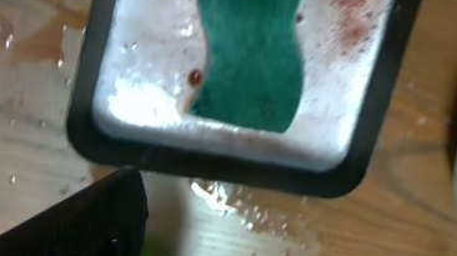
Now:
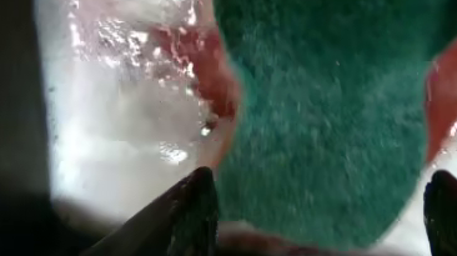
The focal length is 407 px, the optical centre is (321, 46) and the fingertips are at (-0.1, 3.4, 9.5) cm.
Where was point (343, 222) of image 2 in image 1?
[266, 111]
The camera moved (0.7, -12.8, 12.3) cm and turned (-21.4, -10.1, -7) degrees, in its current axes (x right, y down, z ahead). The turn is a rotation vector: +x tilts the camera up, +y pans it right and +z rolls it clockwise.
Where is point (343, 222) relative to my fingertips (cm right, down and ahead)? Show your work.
In image 1: (266, 111)
Lens distortion: small
With the camera's turn undone = (266, 111) rotated by (21.4, 10.1, 7) degrees = (340, -46)
Shift in y = -46 - 222 = -268 px
Pixels from centre = -46 - 46 = -92 px
Depth = (focal length * move down - pixels from centre * move ahead) / shift = (407 * (-12.8) - (-92) * 12.3) / (-268) = (-5209.6 - (-1131.6)) / (-268) = -4078 / (-268) = 15.2 cm
Right of the camera = (x - centre x) * depth / focal length = (343 - 321) * 15.2 / 407 = 0.8 cm
Down from the camera = (y - centre y) * depth / focal length = (222 - 46) * 15.2 / 407 = 6.6 cm
From the fingertips = (right, down, depth) - fingertips = (0.8, 6.6, 15.2) - (-0.1, 3.4, 9.5) = (0.9, 3.2, 5.7) cm
Between the fingers? no
